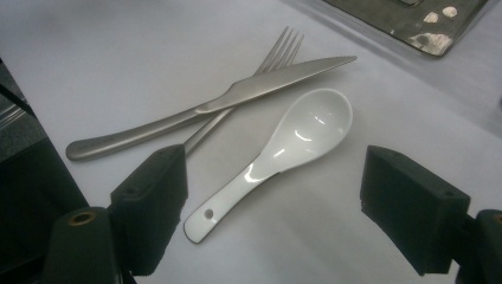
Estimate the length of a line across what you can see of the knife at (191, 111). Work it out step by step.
Physical size: about 21.9 cm
Edge pixels: (67, 157), (338, 57)
Size in the image = sqrt((338 - 67)^2 + (157 - 57)^2) = 289 px
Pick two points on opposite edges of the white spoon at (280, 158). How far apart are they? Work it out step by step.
Physical size: about 13.1 cm
Edge pixels: (197, 242), (343, 96)
Size in the image = sqrt((343 - 197)^2 + (242 - 96)^2) = 206 px
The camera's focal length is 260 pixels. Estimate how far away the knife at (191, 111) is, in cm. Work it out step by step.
Distance = focal length * physical size / size in the image = 260 * 21.9 / 289 = 19.7 cm
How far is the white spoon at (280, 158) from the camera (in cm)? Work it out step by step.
Distance = focal length * physical size / size in the image = 260 * 13.1 / 206 = 16.5 cm
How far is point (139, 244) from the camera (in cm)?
6.8
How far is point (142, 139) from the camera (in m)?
0.194
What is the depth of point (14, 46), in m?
0.262
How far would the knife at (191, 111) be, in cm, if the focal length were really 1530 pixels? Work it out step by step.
Distance = focal length * physical size / size in the image = 1530 * 21.9 / 289 = 115.9 cm
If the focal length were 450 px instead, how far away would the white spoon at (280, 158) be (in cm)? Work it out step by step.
Distance = focal length * physical size / size in the image = 450 * 13.1 / 206 = 28.6 cm
